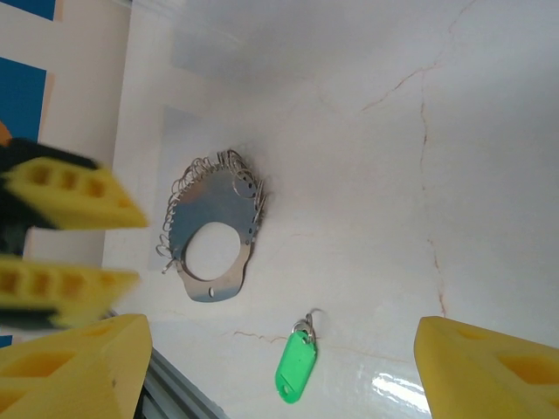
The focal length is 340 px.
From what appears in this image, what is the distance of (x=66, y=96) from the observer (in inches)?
28.75

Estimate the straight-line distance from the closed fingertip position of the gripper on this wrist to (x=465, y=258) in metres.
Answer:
0.090

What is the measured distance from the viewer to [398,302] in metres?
0.162

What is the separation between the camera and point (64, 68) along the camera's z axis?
728mm

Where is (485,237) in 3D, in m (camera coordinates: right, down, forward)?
(0.082, 0.011, 0.135)

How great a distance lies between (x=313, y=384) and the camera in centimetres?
19.8

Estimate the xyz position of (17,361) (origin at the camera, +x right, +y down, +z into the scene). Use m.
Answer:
(-0.052, 0.030, 0.068)

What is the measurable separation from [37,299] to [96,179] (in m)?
0.063

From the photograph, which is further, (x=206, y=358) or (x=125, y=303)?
(x=125, y=303)

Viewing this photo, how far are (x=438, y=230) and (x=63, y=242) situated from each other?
2.547 ft

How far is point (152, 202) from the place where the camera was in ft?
1.519

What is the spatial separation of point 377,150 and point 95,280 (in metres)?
0.153

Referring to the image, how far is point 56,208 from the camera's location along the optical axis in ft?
0.581

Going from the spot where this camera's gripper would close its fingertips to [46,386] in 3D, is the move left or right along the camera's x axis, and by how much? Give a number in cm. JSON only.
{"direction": "left", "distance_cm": 4.1}

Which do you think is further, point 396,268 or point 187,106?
point 187,106

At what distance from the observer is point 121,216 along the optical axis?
0.181m

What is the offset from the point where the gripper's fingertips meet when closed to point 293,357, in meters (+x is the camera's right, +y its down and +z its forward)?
(0.009, 0.057, 0.115)

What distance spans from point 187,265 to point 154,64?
0.351 m

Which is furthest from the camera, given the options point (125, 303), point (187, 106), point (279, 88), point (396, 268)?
point (125, 303)

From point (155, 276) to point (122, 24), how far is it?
68.1 centimetres

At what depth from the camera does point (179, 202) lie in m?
0.369

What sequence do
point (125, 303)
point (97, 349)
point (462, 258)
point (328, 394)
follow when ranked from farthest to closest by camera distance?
point (125, 303), point (328, 394), point (462, 258), point (97, 349)

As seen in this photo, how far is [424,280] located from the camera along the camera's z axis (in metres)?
0.153

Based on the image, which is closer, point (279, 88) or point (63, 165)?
point (63, 165)

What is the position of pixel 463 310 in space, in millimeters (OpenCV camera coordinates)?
(76, 41, 139)

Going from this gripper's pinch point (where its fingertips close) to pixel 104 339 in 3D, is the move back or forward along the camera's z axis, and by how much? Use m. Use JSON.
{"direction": "back", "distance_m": 0.019}

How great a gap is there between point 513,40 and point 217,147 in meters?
0.245
